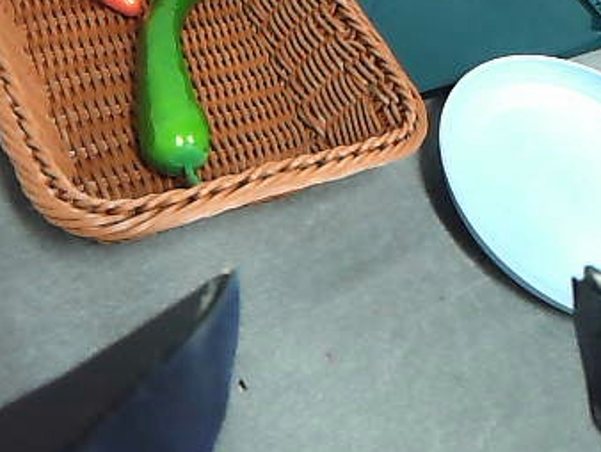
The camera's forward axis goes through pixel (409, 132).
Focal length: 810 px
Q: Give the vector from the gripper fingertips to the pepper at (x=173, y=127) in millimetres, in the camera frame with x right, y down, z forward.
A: (-112, -30, 251)
